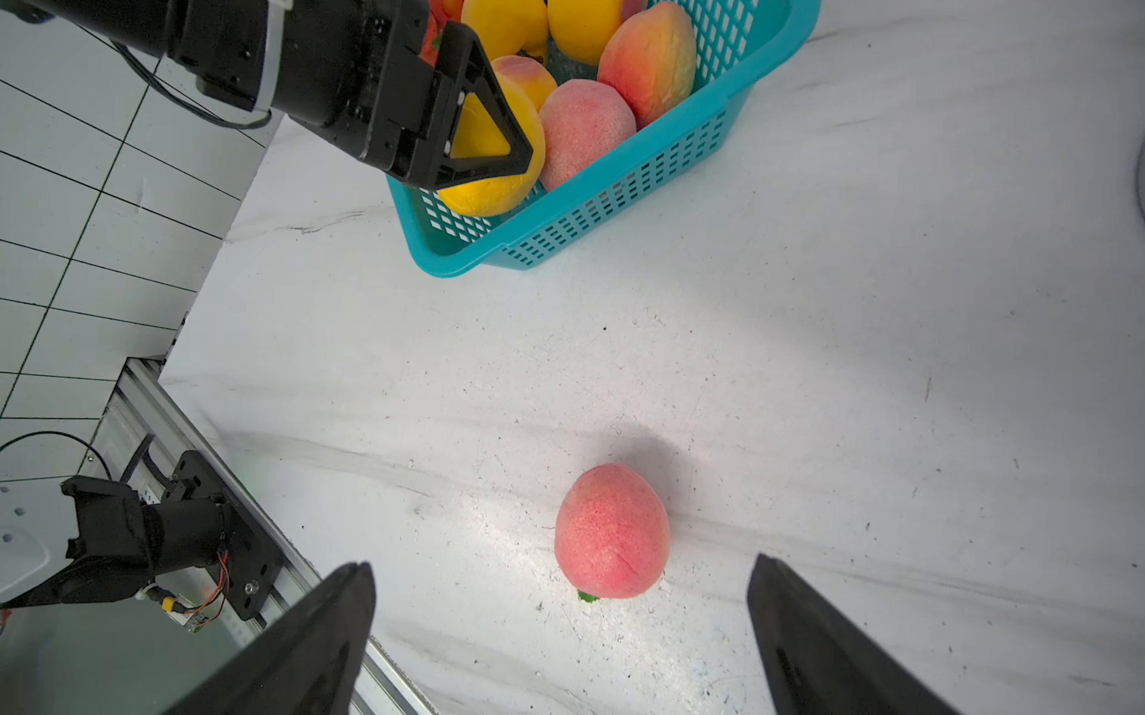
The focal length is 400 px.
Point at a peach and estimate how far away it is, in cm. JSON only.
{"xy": [650, 53], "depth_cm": 26.7}
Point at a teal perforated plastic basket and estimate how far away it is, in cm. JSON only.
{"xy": [749, 33], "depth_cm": 24.2}
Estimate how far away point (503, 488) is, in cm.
32.7
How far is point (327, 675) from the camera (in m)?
0.081
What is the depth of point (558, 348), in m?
0.331
